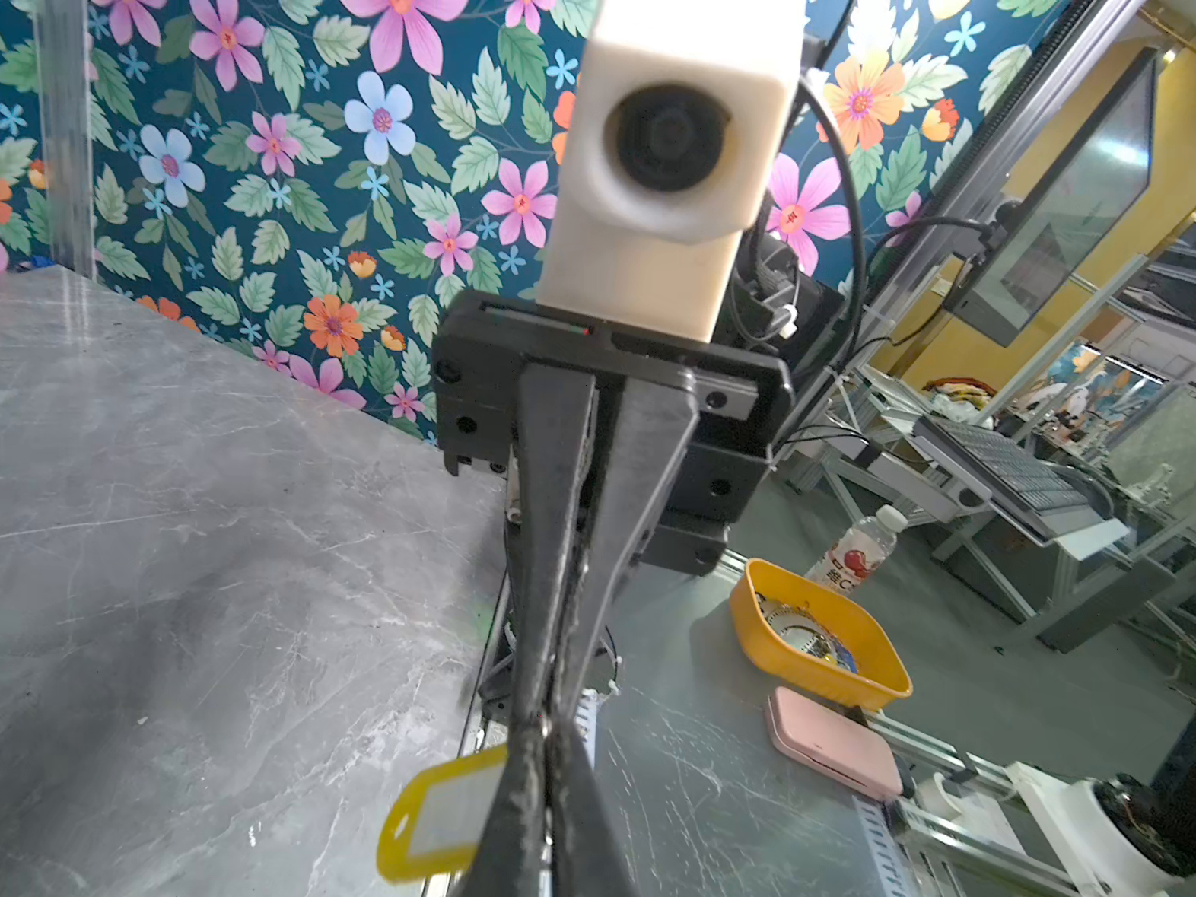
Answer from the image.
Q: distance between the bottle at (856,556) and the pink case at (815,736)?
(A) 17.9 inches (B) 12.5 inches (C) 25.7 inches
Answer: (B) 12.5 inches
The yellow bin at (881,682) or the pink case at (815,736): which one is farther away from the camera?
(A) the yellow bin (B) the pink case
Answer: (A) the yellow bin
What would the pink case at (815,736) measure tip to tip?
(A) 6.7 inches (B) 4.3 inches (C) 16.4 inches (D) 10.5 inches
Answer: (A) 6.7 inches
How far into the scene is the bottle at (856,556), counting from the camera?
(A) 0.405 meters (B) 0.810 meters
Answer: (B) 0.810 meters
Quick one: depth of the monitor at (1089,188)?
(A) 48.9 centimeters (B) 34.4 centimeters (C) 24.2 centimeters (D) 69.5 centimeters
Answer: (A) 48.9 centimeters
